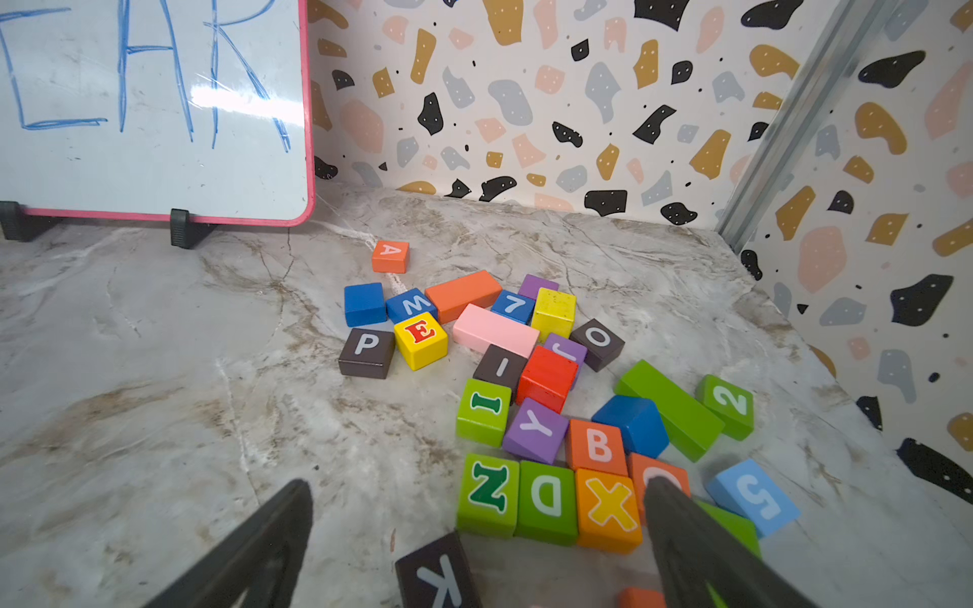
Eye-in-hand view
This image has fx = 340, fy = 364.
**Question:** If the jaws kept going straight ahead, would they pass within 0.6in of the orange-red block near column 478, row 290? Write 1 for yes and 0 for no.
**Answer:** 0

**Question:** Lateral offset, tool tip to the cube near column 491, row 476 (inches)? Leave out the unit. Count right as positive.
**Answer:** +0.2

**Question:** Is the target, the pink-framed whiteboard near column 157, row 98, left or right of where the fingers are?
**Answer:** left

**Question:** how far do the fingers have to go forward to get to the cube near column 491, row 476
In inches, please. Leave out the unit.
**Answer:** 2.2

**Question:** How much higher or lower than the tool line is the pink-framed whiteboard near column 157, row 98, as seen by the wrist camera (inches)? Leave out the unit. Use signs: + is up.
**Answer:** +4.1

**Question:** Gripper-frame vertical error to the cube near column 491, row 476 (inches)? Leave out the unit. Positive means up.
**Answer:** -2.4

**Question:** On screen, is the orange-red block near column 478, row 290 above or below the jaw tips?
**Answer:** above

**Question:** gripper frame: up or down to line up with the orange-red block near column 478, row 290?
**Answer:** down

